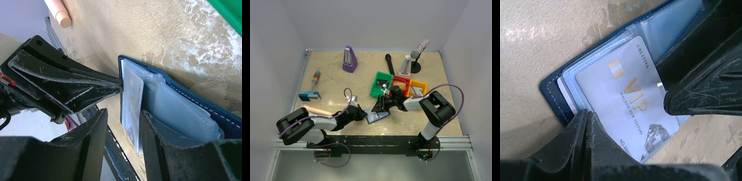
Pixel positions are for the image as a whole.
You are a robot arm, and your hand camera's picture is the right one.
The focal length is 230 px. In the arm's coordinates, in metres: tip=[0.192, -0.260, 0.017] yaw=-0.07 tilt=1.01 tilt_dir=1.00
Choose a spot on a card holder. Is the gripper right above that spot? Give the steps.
Card holder: at (554, 99)
Where the gripper would land: (580, 115)
Gap right in the image ≈ -0.021 m
Gap up in the image ≈ 0.013 m
Image right, in the arm's axes = (cos(yaw), sin(yaw)) = (cos(-0.07), sin(-0.07)) = (0.998, -0.070)
Image up, in the arm's axes = (-sin(yaw), cos(yaw)) = (0.070, 0.998)
Move = gap right × image right + gap up × image up = -0.021 × (0.998, -0.070) + 0.013 × (0.070, 0.998) = (-0.020, 0.014) m
Goal = tip + move = (0.192, -0.260) + (-0.020, 0.014) = (0.172, -0.246) m
Length of the move = √((-0.020)² + 0.014²) = 0.024 m
Lined up (within 0.02 m)? 0.024 ≥ 0.02, so no
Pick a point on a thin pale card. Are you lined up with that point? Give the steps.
Thin pale card: at (628, 98)
Where the gripper would land: (580, 115)
Gap right in the image ≈ 0.028 m
Gap up in the image ≈ 0.012 m
Image right, in the arm's axes = (cos(yaw), sin(yaw)) = (cos(-0.07), sin(-0.07)) = (0.998, -0.070)
Image up, in the arm's axes = (-sin(yaw), cos(yaw)) = (0.070, 0.998)
Move = gap right × image right + gap up × image up = 0.028 × (0.998, -0.070) + 0.012 × (0.070, 0.998) = (0.029, 0.010) m
Goal = tip + move = (0.192, -0.260) + (0.029, 0.010) = (0.221, -0.250) m
Length of the move = √(0.029² + 0.010²) = 0.031 m
Lined up (within 0.02 m)? 0.031 ≥ 0.02, so no
